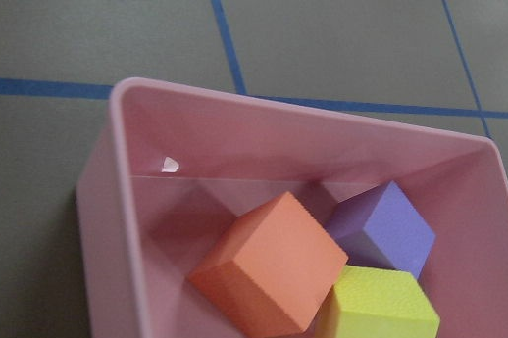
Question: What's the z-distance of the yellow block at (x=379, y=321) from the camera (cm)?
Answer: 26.9 cm

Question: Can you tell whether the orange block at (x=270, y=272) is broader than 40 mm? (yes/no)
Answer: Yes

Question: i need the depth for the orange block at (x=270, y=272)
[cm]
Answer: 25.7 cm

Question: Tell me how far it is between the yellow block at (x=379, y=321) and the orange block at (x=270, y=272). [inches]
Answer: 2.8 in

